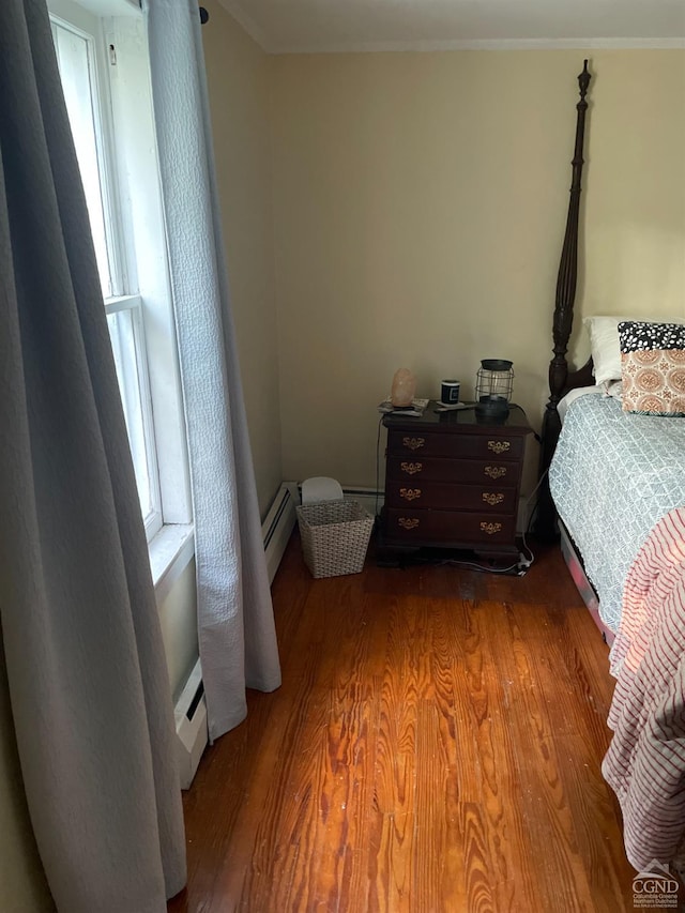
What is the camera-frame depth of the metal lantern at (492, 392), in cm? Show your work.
Opposite edges: (496, 358), (491, 418)
Actual size parallel to the image plane ≈ 26.0 cm
Size in the image = √((496 − 491)² + (418 − 358)²) = 60 px
Focal length ≈ 660 px
Distance = focal length × actual size / size in the image = 660 × 26.0 / 60 = 286.0 cm
